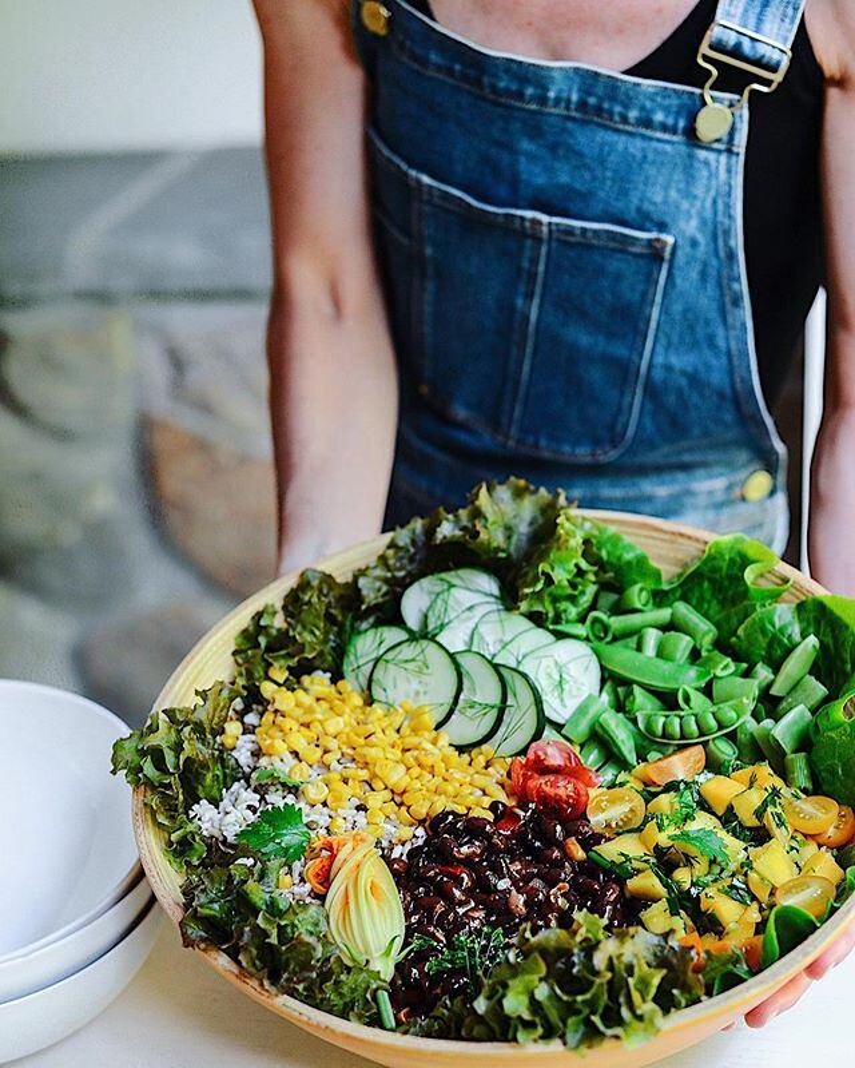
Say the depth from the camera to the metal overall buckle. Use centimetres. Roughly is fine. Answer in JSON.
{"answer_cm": 94}
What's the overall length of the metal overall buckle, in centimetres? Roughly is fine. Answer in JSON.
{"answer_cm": 6}
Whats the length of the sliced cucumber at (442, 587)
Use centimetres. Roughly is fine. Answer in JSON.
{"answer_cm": 5}
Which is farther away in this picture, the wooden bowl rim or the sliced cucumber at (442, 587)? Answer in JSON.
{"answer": "sliced cucumber"}
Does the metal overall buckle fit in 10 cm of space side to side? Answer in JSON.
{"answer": true}
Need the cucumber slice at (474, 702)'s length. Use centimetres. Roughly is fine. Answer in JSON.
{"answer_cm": 4}
